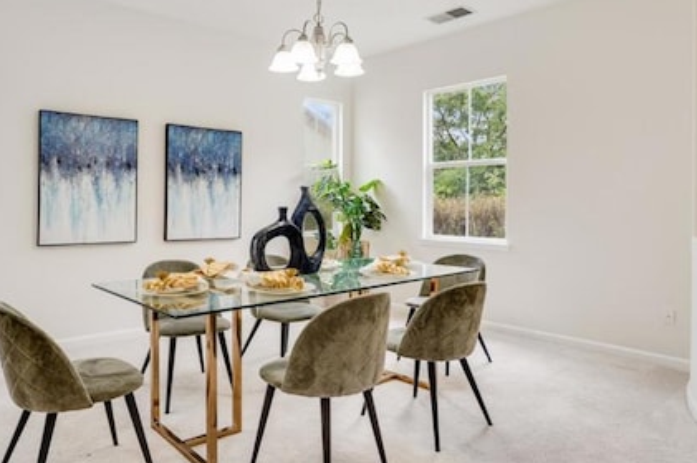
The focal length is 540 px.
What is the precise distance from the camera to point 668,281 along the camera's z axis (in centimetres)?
428

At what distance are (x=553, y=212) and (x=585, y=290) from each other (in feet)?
2.23

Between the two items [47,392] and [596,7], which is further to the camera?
[596,7]

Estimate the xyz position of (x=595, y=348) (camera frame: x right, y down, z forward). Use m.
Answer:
(1.93, 0.92, 4.61)

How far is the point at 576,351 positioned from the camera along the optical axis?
15.1ft

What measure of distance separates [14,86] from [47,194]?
837 millimetres

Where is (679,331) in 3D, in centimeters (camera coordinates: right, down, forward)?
(234, 71, 424)

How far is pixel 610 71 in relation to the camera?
446 centimetres

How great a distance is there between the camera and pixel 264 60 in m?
5.35

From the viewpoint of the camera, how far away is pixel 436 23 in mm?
5049

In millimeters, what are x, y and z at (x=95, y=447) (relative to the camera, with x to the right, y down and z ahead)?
(-1219, 1036, 2499)

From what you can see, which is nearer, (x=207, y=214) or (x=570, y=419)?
(x=570, y=419)

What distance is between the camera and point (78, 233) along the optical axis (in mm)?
4061

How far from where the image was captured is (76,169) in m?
4.01

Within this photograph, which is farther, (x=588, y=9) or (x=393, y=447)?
(x=588, y=9)

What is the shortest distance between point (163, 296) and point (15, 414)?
4.32 ft

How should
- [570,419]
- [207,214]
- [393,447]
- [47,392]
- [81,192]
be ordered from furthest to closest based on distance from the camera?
[207,214] → [81,192] → [570,419] → [393,447] → [47,392]

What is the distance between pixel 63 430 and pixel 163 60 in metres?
3.19

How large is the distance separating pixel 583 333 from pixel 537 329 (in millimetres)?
381

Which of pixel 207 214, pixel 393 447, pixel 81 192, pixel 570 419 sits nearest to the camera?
pixel 393 447

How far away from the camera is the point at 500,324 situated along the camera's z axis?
17.0 feet

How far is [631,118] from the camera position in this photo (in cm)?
438

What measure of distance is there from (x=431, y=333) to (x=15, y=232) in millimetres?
3121
